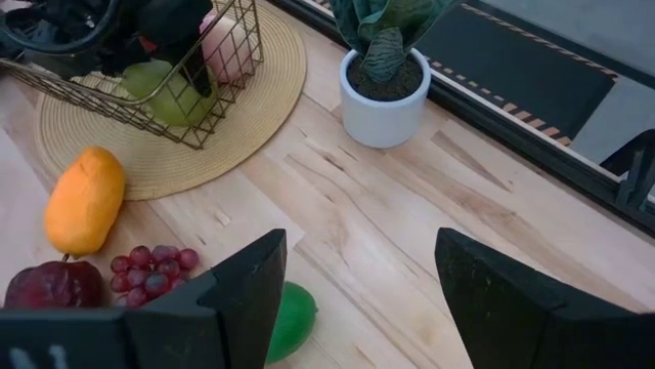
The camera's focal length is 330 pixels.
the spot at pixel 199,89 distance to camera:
0.36 m
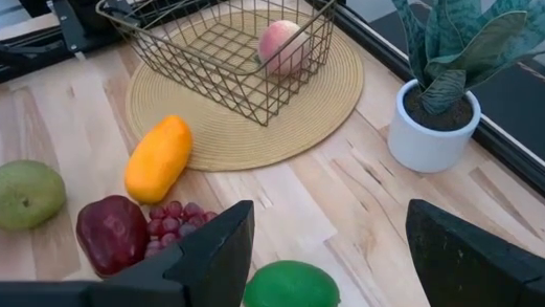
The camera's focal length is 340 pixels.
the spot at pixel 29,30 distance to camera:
0.71 m
